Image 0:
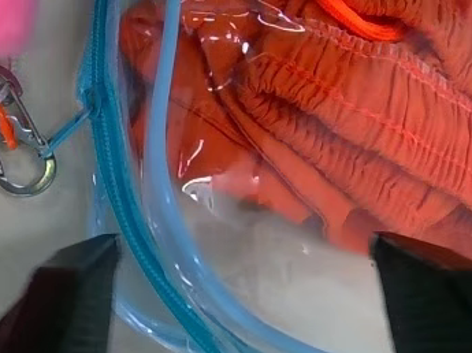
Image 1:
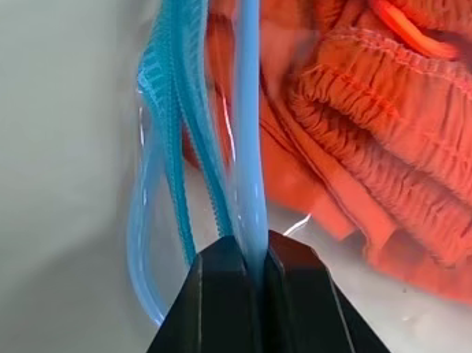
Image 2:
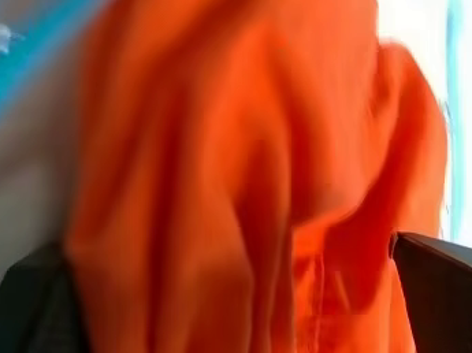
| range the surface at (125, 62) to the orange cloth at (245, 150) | 24 mm |
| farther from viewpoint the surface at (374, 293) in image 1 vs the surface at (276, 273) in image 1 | The surface at (374, 293) in image 1 |
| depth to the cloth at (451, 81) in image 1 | 139 mm |
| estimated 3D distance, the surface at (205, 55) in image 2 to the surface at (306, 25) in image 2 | 21 mm |
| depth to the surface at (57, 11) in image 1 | 132 mm |
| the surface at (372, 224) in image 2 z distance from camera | 115 mm |
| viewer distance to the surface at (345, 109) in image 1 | 131 mm |
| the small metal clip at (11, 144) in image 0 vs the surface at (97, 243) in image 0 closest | The surface at (97, 243) in image 0 |
